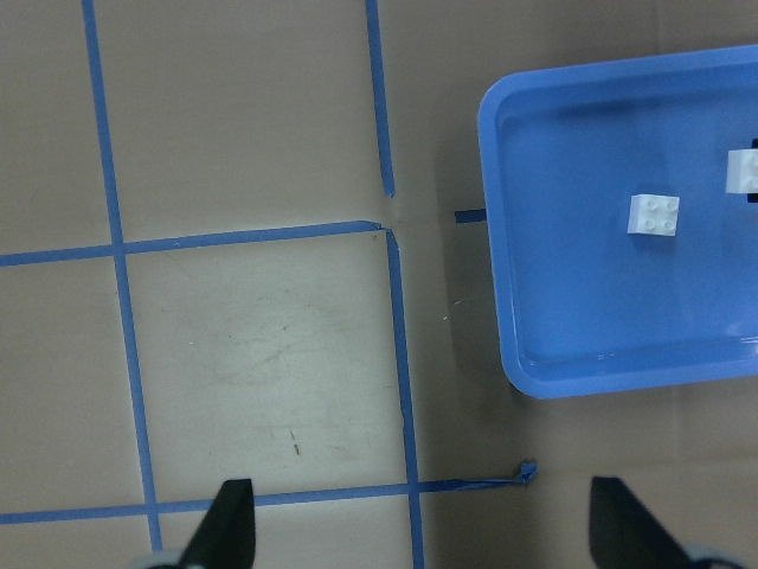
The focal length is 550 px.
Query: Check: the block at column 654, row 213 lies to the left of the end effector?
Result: no
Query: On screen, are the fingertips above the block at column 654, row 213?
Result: No.
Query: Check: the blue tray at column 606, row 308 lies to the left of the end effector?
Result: no
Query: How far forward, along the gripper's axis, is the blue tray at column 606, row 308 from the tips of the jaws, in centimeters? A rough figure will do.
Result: Roughly 32cm.
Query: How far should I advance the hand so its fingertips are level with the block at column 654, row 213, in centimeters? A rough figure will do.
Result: Roughly 31cm ahead of the tips.
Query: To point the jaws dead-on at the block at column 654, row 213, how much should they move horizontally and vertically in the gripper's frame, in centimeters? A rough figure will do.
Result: Go 21cm right and 8cm up.
